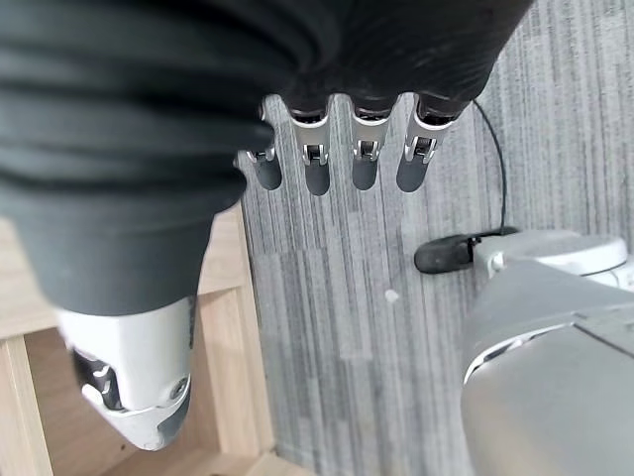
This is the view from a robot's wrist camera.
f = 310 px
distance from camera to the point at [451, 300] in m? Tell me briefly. 0.599 m, roughly.
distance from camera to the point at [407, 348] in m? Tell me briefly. 0.640 m, roughly.
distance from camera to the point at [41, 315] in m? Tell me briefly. 0.350 m, roughly.
